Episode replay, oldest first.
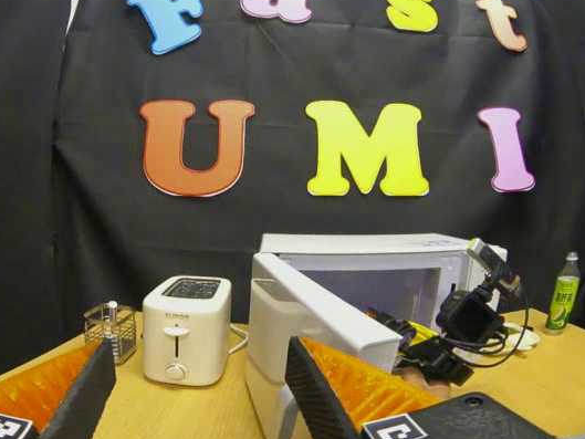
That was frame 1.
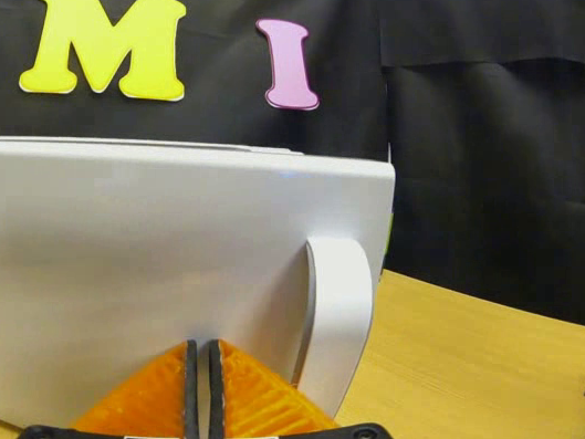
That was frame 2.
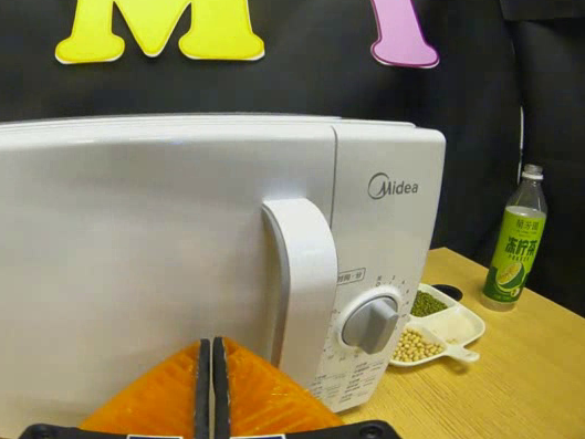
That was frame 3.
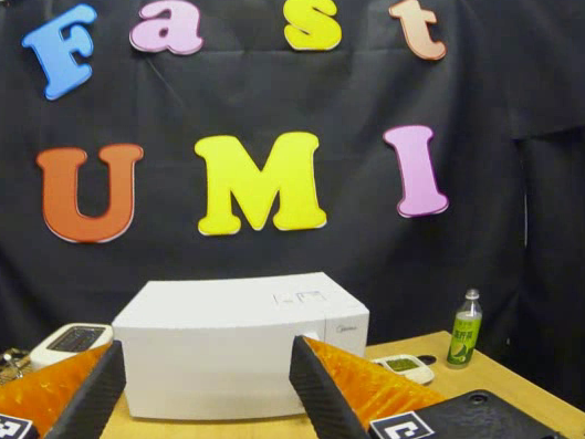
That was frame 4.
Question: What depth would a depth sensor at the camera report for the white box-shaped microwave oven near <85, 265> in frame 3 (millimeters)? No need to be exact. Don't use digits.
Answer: One hundred sixteen millimetres

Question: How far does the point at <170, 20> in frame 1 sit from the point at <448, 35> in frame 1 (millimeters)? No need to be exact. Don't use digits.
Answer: Eight hundred ninety-six millimetres

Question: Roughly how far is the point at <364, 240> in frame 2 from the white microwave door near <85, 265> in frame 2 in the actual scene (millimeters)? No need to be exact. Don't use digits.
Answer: One hundred fifteen millimetres

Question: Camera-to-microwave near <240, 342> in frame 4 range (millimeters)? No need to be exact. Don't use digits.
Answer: Four hundred eighty-seven millimetres

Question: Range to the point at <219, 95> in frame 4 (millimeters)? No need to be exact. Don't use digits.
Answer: Eight hundred ninety-two millimetres

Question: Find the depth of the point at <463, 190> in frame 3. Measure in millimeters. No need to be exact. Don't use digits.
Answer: Seven hundred thirty-five millimetres

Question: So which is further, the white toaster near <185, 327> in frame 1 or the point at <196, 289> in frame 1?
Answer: The point at <196, 289> in frame 1

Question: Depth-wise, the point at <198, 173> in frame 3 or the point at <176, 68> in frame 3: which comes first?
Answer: The point at <198, 173> in frame 3

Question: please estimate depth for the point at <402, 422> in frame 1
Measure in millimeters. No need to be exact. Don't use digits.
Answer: Seventy-nine millimetres

